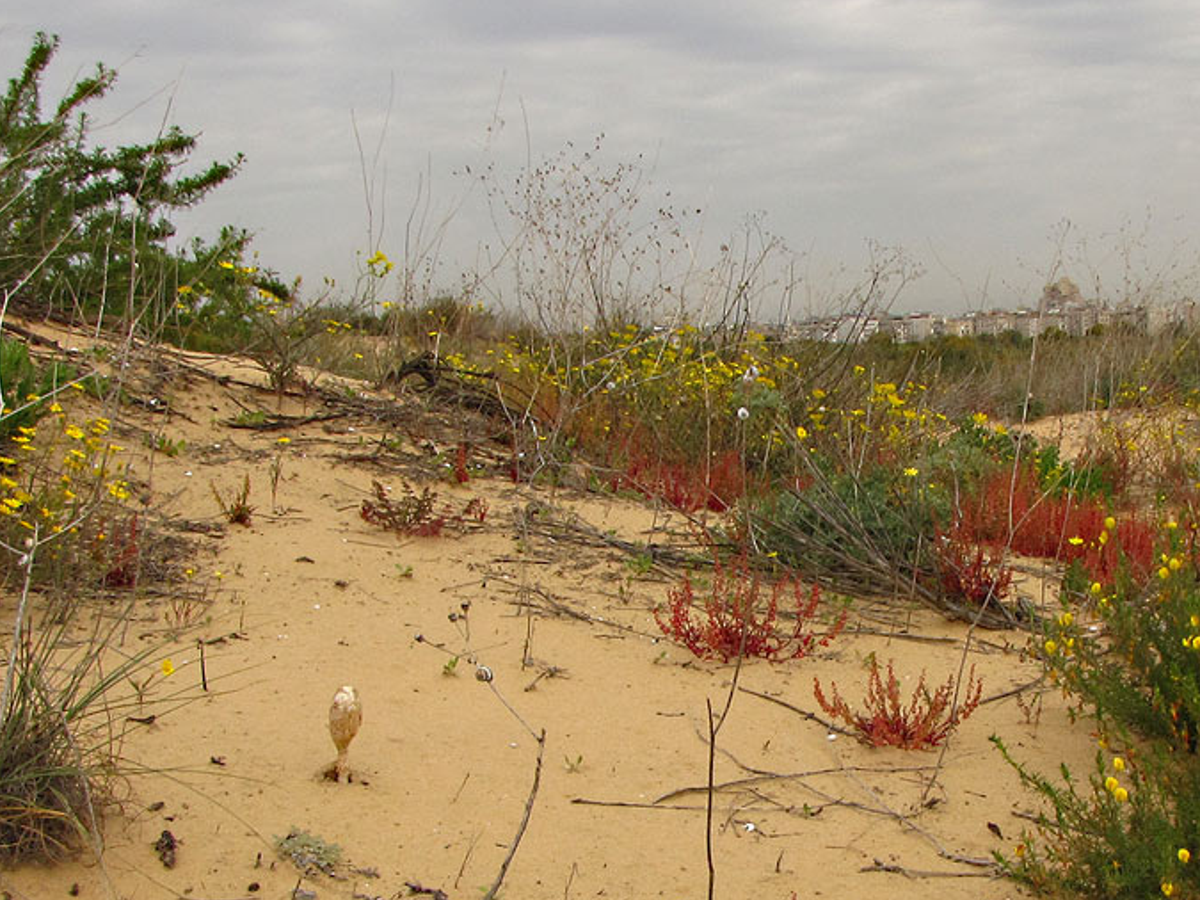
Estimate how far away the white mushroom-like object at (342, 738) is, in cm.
376.2
